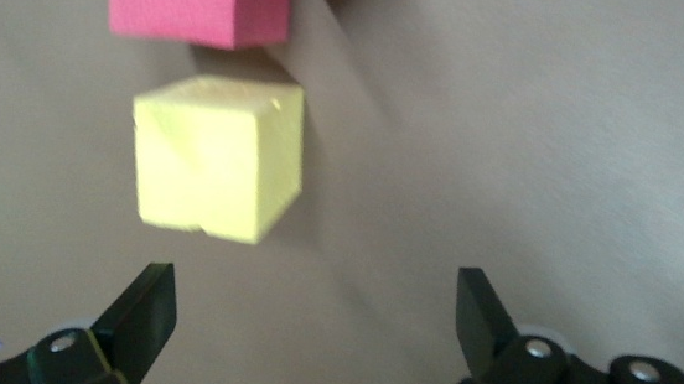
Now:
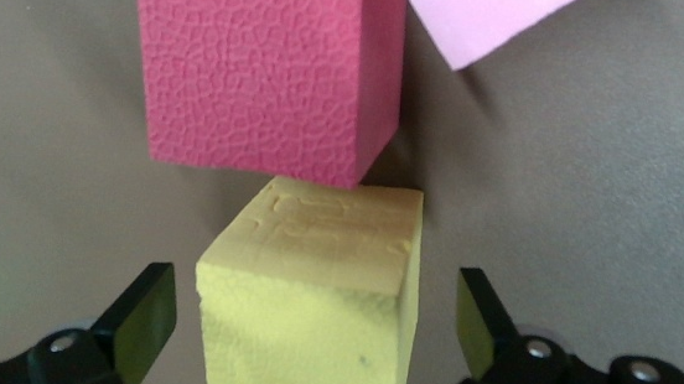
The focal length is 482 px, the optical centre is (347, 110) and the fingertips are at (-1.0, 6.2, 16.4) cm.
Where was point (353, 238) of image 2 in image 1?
[242, 98]
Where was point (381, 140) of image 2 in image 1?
[265, 36]
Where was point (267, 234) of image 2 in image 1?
[185, 93]
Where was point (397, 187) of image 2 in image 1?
[285, 83]
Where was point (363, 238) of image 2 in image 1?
[248, 98]
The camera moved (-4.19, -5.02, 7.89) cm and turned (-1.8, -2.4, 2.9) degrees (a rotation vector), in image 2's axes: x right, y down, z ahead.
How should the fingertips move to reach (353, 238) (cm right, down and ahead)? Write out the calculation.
In image 1: (242, 98)
Lens distortion: small
With the camera's turn undone = (242, 98) rotated by (1.8, 2.4, -2.9) degrees = (262, 88)
Shift in y = 88 - 238 = -150 px
Pixels from centre = 88 - 110 = -22 px
Depth = (focal length · move down - pixels from centre · move ahead) / shift = (482 · (-5.02) - (-22) · 7.89) / (-150) = (-2419.64 - (-173.58)) / (-150) = -2246.06 / (-150) = 15.0 cm
Right of the camera = (x - centre x) · depth / focal length = (353 - 347) · 15.0 / 482 = 0.2 cm
Down from the camera = (y - centre y) · depth / focal length = (238 - 110) · 15.0 / 482 = 4.0 cm
Offset = (right, down, depth) - fingertips = (0.2, 4.0, 15.0) - (-1.0, 6.2, 16.4) = (1.2, -2.2, -1.4) cm
Between the fingers? no
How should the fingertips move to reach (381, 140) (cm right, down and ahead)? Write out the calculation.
In image 1: (265, 36)
Lens distortion: small
With the camera's turn undone = (265, 36) rotated by (1.8, 2.4, -2.9) degrees = (281, 25)
Shift in y = 25 - 140 = -115 px
Pixels from centre = 25 - 110 = -85 px
Depth = (focal length · move down - pixels from centre · move ahead) / shift = (482 · (-5.02) - (-85) · 7.89) / (-115) = (-2419.64 - (-670.65)) / (-115) = -1748.99 / (-115) = 15.2 cm
Right of the camera = (x - centre x) · depth / focal length = (381 - 347) · 15.2 / 482 = 1.1 cm
Down from the camera = (y - centre y) · depth / focal length = (140 - 110) · 15.2 / 482 = 0.9 cm
Offset = (right, down, depth) - fingertips = (1.1, 0.9, 15.2) - (-1.0, 6.2, 16.4) = (2.1, -5.3, -1.2) cm
Between the fingers? no
